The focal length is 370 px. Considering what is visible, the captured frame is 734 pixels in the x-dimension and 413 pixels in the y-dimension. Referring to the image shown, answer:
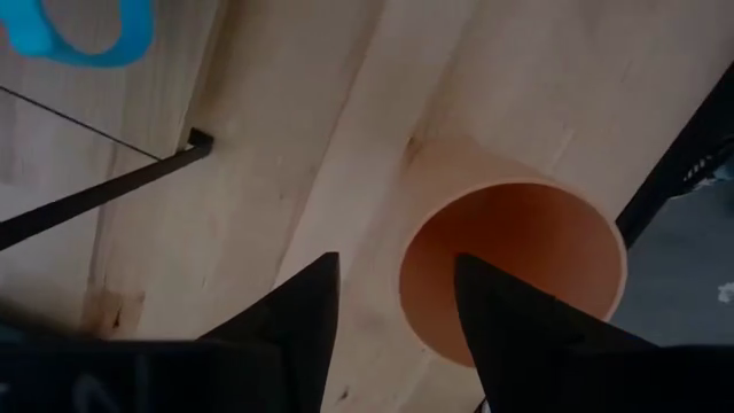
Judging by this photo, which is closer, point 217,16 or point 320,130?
point 217,16

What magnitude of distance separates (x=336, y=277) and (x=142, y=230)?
0.803ft

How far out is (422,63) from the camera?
229 mm

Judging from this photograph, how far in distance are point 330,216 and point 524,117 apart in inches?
5.74

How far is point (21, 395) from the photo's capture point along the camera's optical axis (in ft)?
0.115

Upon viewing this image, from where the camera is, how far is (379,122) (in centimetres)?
24.3

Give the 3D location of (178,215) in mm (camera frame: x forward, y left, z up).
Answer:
(275, 142, -4)

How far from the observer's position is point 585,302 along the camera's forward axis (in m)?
0.140

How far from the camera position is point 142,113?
8.01 inches

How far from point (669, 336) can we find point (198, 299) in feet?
1.240

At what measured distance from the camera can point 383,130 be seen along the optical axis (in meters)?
0.245

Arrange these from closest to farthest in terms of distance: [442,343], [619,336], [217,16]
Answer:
[619,336]
[442,343]
[217,16]

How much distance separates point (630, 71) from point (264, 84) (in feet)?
0.745

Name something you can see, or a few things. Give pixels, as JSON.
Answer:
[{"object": "orange cup", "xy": [512, 270]}]

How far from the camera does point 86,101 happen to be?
0.205m

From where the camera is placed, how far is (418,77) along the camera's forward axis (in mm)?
232

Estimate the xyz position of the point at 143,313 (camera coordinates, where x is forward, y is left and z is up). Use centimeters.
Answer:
(30.9, 19.0, -8.7)

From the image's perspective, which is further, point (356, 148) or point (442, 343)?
point (356, 148)
